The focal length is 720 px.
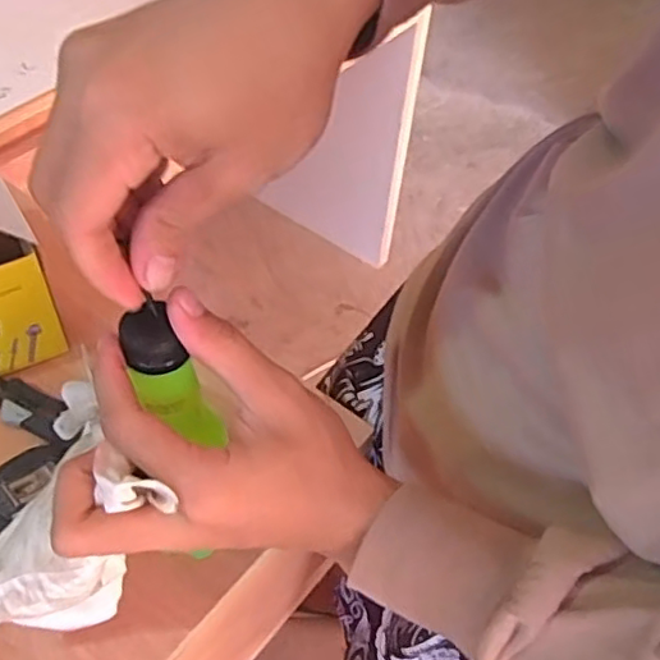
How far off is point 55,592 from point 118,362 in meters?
0.114

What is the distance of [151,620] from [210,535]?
0.537 ft

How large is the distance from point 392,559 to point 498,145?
2.100 m

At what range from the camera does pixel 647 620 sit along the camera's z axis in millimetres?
277

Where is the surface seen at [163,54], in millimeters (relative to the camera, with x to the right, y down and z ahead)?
(-55, -90, 248)

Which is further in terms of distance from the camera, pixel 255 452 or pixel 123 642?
pixel 123 642

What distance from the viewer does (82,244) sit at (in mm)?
271

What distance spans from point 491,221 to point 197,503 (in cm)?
24.3

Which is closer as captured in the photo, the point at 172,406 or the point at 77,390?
the point at 172,406

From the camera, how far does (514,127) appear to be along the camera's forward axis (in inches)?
88.31

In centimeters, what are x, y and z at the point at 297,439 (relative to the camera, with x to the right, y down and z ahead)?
(-1.4, 4.9, 31.2)

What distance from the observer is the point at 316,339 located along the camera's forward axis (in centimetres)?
163.0

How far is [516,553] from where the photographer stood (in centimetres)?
31.1

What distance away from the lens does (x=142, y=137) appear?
0.251 metres

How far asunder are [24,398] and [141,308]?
0.253 meters

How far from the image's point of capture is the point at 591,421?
0.990 ft

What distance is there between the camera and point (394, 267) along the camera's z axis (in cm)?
180.4

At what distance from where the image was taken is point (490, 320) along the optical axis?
14.81 inches

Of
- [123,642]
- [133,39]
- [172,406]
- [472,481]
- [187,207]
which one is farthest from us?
[123,642]

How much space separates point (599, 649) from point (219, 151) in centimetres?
24.0

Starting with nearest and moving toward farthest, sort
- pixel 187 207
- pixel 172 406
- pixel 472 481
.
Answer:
pixel 187 207, pixel 172 406, pixel 472 481

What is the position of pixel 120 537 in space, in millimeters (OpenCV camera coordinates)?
(-87, 87, 294)
